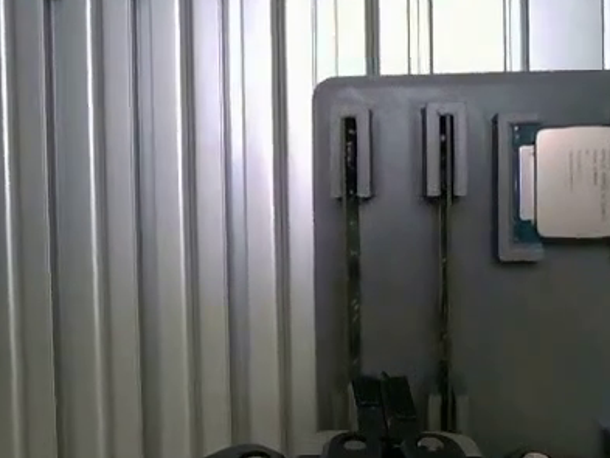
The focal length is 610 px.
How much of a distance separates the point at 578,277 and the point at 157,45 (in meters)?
0.20

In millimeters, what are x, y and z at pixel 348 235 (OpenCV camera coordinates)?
(17, 2, 233)

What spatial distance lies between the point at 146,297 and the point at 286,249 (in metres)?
0.07

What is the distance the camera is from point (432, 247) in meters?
0.25

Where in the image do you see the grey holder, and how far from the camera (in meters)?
(562,346), 0.243 meters

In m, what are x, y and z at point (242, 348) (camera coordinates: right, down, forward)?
(-0.027, 0.052, 0.269)

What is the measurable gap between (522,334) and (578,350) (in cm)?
2.3

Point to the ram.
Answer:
[354,286]

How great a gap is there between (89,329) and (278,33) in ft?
0.51

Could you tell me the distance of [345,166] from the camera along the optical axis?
0.733ft

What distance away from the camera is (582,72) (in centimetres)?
23.7

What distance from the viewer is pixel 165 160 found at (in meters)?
0.27

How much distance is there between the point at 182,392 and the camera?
0.27 meters

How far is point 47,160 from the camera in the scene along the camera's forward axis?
0.27 meters

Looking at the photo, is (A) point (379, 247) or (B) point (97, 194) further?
(B) point (97, 194)

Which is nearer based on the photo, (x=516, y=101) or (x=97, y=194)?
(x=516, y=101)

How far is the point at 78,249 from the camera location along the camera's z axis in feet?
0.90

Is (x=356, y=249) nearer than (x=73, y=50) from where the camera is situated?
Yes

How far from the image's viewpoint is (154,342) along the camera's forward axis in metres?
0.27
